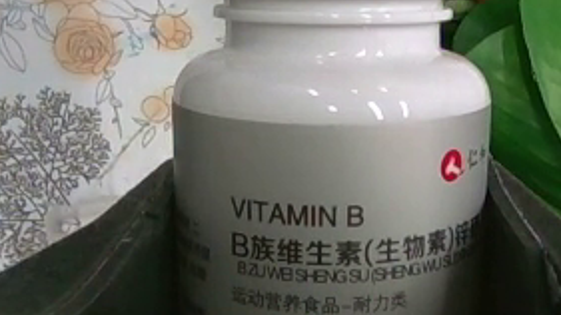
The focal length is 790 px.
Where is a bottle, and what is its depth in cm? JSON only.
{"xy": [330, 136], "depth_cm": 10.2}
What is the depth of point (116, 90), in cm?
34.7
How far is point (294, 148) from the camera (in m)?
0.103
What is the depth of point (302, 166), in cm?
10.3
